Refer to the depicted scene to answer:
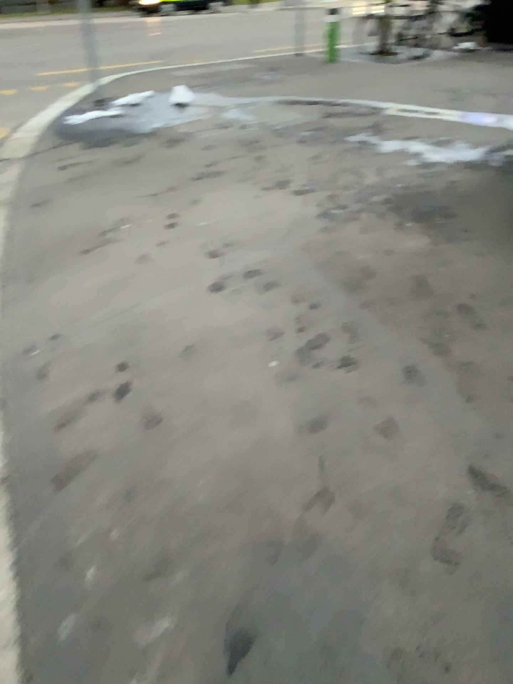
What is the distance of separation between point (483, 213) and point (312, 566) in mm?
2899

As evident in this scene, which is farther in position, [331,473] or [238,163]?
[238,163]

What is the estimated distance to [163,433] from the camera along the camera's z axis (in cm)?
194

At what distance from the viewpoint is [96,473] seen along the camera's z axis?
1.79m

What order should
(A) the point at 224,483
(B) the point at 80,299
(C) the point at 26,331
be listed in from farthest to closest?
1. (B) the point at 80,299
2. (C) the point at 26,331
3. (A) the point at 224,483

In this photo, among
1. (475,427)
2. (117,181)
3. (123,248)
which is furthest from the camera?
(117,181)

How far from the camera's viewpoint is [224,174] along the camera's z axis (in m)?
4.39

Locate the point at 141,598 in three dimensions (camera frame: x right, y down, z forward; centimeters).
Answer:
(-29, 67, 143)

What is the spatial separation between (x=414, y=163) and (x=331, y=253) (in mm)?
1960

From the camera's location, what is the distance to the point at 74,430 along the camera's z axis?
1958 mm

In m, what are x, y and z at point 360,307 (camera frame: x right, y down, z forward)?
(0.49, -0.13, 2.63)

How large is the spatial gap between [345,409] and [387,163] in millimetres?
3172

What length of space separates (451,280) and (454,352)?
673 mm

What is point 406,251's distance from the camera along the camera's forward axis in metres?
3.16

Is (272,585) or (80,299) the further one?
(80,299)

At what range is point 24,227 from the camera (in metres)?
3.54

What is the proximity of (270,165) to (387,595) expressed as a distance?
148 inches

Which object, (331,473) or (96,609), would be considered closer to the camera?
(96,609)

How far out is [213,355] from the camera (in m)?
2.31

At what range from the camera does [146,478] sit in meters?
1.77

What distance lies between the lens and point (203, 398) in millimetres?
2094

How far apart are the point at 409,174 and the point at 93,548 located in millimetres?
3732

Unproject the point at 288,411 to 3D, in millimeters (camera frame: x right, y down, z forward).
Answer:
(119, 276, 2027)
